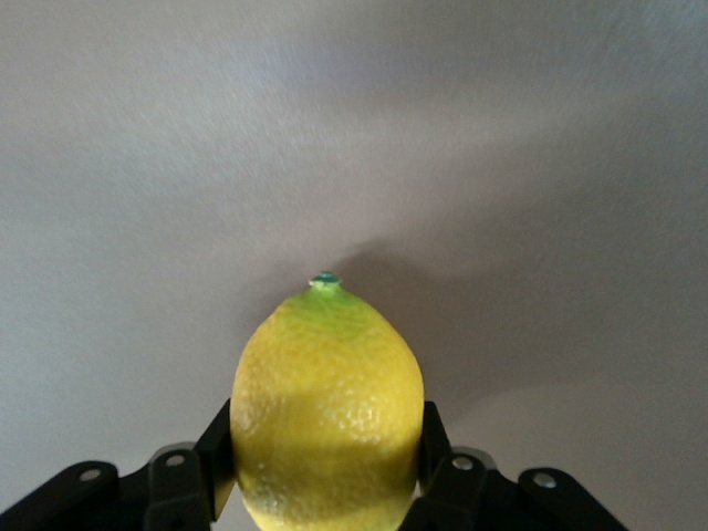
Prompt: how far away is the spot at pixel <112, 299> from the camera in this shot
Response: 17.8 cm.

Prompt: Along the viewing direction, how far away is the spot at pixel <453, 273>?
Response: 15.7 cm.

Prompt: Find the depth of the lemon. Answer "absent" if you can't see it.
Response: 11.5 cm.

